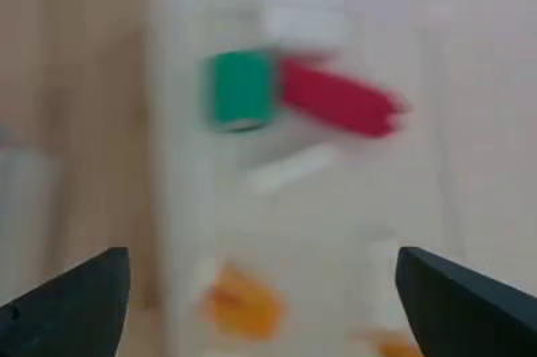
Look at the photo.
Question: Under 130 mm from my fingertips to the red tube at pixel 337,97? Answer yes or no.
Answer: No

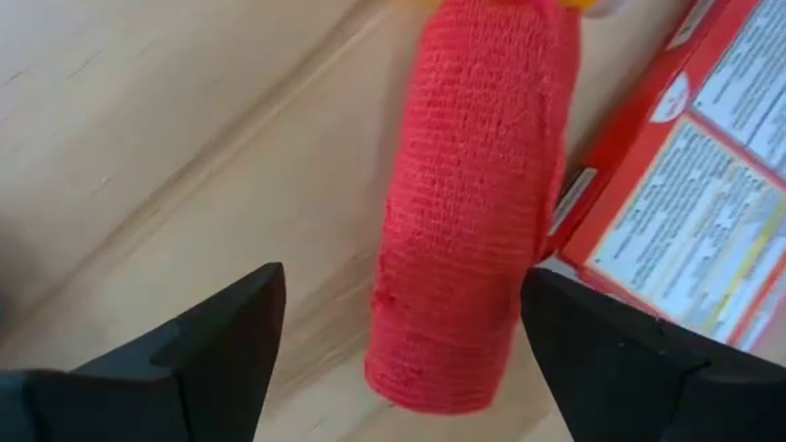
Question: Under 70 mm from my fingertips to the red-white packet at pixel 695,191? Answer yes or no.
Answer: No

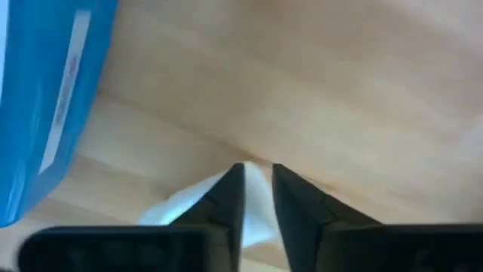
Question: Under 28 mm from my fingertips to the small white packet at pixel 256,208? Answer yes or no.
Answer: No

